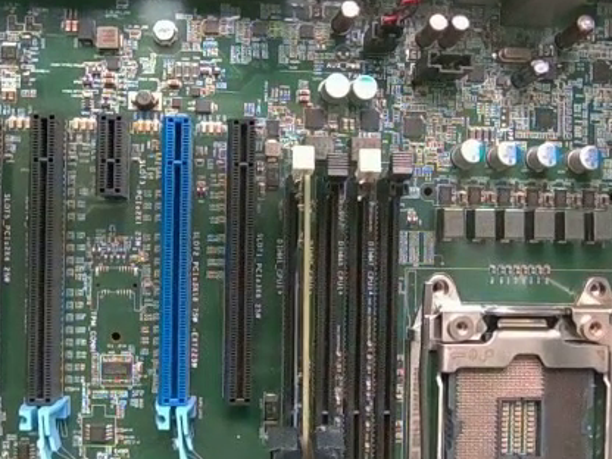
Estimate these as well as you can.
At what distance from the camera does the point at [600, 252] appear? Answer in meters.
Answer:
0.207 meters
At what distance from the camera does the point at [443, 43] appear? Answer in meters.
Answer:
0.198 meters
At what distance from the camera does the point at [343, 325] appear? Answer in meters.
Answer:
0.190 meters
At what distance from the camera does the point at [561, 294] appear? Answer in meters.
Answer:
0.204 meters
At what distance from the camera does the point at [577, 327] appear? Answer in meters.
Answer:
0.199 meters
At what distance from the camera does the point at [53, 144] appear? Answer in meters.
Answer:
0.174 meters
